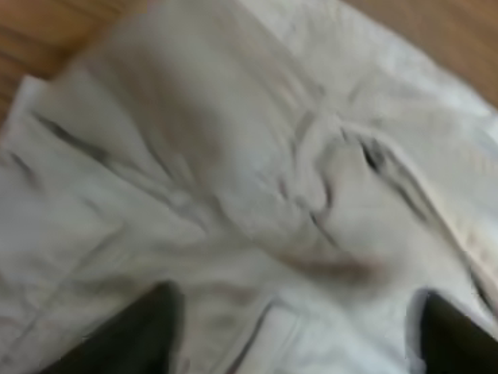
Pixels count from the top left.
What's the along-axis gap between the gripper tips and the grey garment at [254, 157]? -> 90 millimetres
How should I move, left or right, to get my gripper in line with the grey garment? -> left
